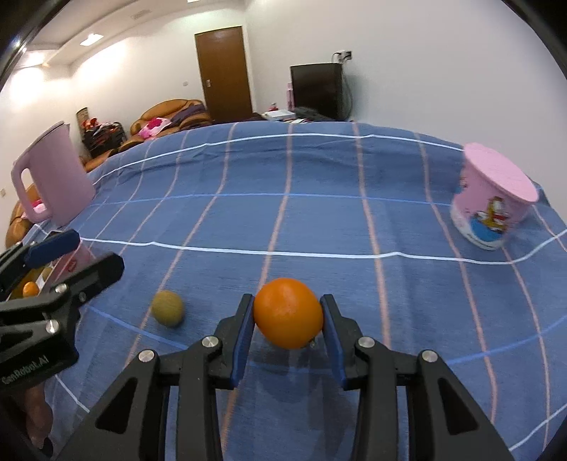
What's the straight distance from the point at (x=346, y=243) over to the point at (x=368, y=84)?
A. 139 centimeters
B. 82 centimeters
A.
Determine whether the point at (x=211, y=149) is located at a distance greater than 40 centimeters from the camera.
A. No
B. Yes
A.
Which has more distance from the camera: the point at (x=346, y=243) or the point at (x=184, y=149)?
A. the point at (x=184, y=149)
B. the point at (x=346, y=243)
A.
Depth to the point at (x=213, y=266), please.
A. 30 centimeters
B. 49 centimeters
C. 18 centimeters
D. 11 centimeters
C.
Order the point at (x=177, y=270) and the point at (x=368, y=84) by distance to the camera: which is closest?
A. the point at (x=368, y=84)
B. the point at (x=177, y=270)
B.
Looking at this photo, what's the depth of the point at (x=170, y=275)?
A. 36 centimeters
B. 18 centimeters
B.
